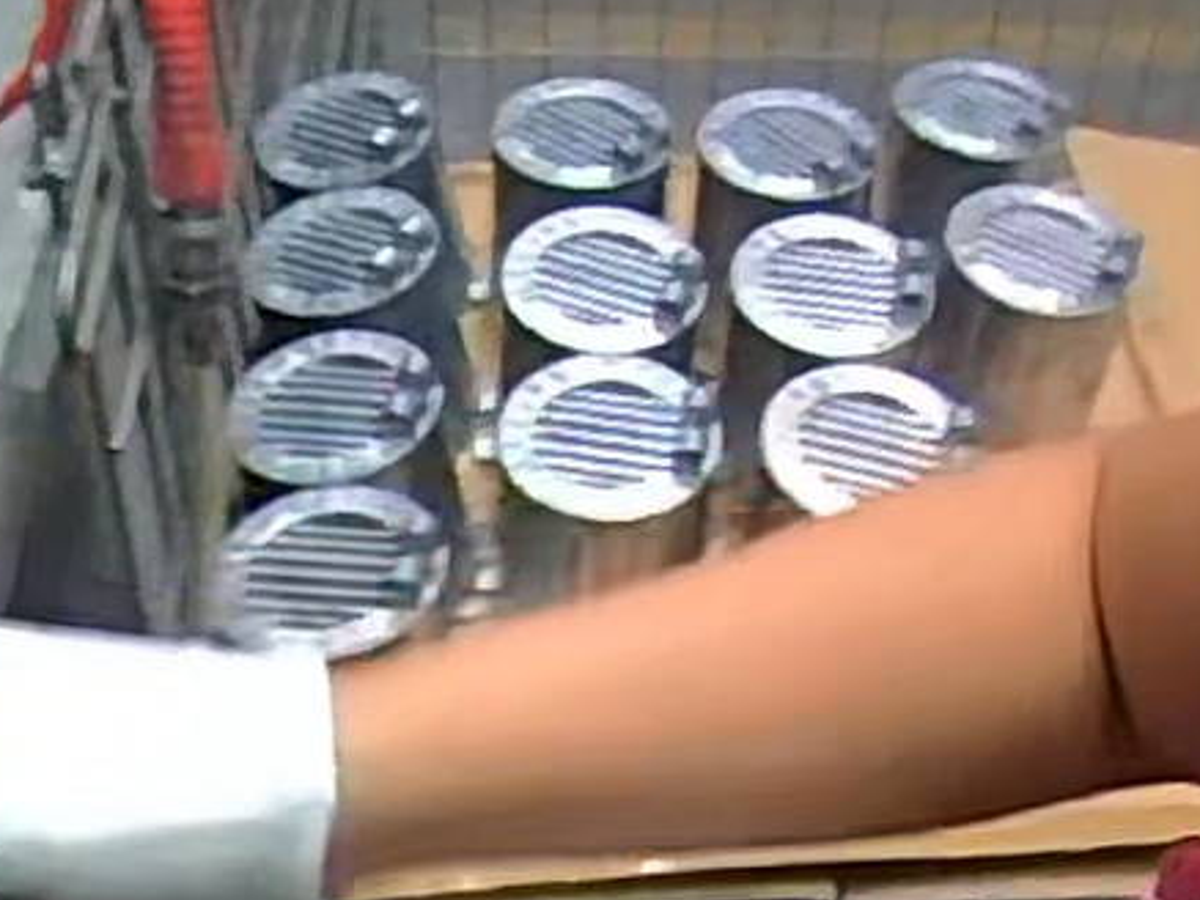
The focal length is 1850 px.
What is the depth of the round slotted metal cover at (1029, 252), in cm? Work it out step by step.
Edge pixels: (947, 219), (1136, 278)
Actual size ≈ 9.0 cm
Size in the image = √((1136 − 947)² + (278 − 219)²) = 198 px
Depth = focal length × actual size / size in the image = 1850 × 9.0 / 198 = 84.1 cm
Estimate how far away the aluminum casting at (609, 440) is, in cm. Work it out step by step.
Edge pixels: (495, 440), (722, 440)
Actual size ≈ 9.2 cm
Size in the image = 722 − 495 = 227 px
Depth = focal length × actual size / size in the image = 1850 × 9.2 / 227 = 75.0 cm
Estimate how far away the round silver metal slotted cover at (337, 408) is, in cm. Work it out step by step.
Edge pixels: (230, 410), (444, 410)
Actual size ≈ 8.9 cm
Size in the image = 444 − 230 = 214 px
Depth = focal length × actual size / size in the image = 1850 × 8.9 / 214 = 76.9 cm
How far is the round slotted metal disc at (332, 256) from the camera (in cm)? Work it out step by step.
Edge pixels: (245, 268), (444, 243)
Actual size ≈ 9.1 cm
Size in the image = √((444 − 245)² + (268 − 243)²) = 201 px
Depth = focal length × actual size / size in the image = 1850 × 9.1 / 201 = 83.8 cm
